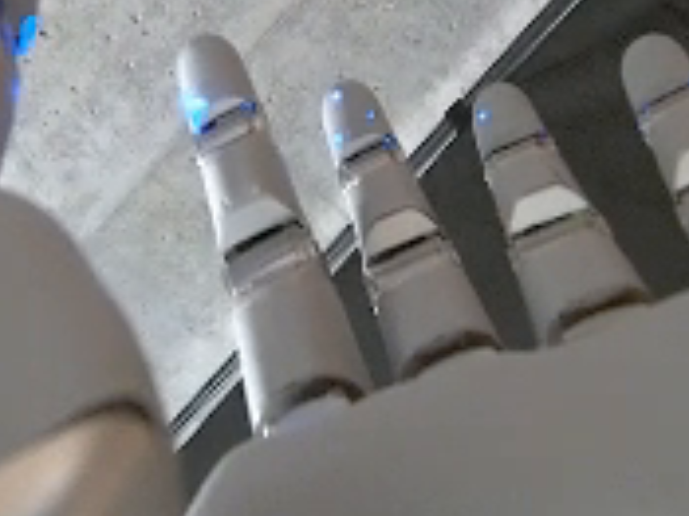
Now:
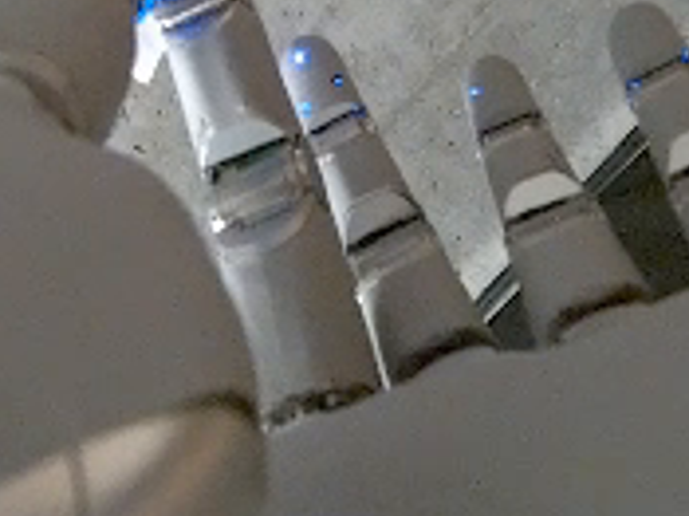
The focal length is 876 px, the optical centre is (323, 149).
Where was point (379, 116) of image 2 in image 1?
[286, 5]
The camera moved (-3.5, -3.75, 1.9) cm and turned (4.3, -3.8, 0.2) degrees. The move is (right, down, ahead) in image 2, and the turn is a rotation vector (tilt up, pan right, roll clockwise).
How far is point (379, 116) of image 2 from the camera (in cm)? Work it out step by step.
Match in image 1: (286, 5)
Lens distortion: small, but non-square pixels can throw off triangulation
Depth ≈ 88.8 cm
